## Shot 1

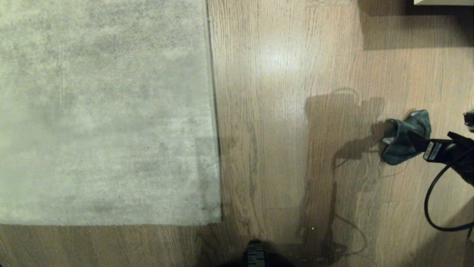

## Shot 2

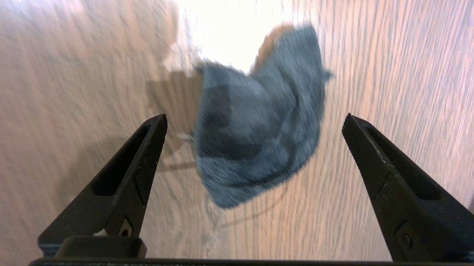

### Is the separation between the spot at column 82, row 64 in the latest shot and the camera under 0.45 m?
yes

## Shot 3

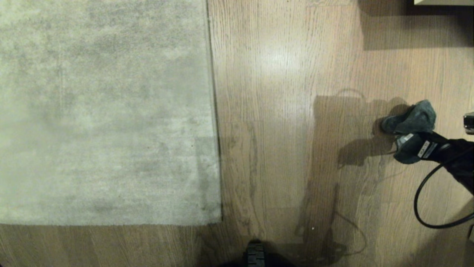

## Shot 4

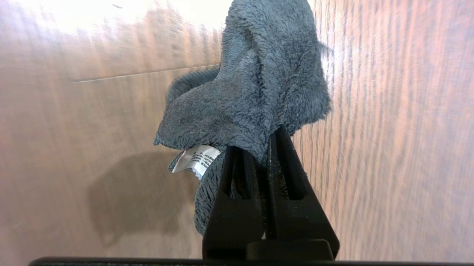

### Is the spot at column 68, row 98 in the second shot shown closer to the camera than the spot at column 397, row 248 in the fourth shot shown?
yes

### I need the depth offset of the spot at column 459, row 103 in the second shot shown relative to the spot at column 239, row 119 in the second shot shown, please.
0.096 m

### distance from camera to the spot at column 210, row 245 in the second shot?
0.292 m

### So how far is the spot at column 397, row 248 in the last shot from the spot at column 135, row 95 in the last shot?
0.337 m

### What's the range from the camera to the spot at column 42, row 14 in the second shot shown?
0.177 m

